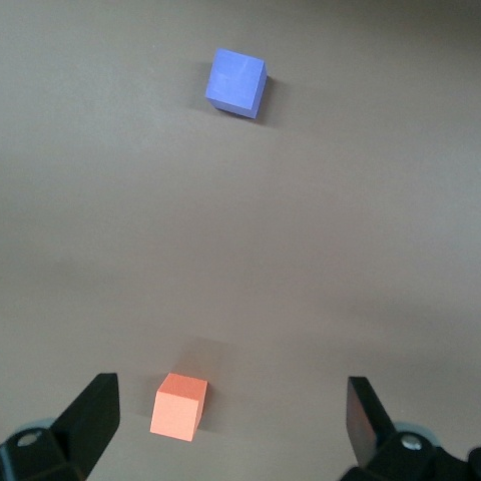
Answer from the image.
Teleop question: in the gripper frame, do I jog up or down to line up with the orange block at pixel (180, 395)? down
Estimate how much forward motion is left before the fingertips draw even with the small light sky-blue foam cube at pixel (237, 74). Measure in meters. around 0.330 meters
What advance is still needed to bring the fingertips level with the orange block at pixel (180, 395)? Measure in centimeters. around 35.4 centimeters
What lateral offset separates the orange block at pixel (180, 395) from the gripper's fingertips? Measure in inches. left by 3.9 inches
